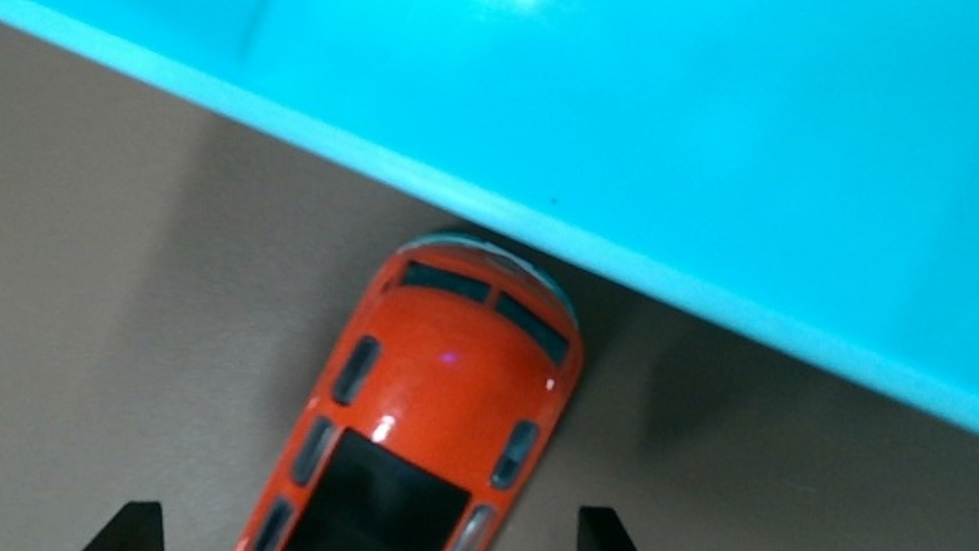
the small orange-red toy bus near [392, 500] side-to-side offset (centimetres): 0.5 to the right
